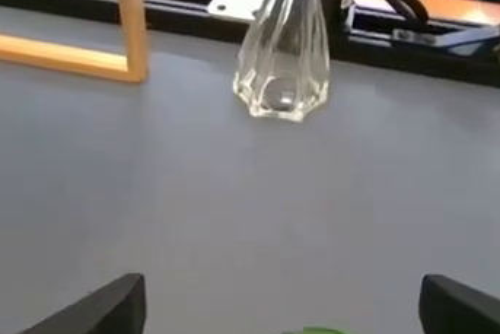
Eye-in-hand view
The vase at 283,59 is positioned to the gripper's right.
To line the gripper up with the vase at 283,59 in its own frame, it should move 0.8 inches to the right and 1.7 inches up.
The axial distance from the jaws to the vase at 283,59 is 9.0 inches.
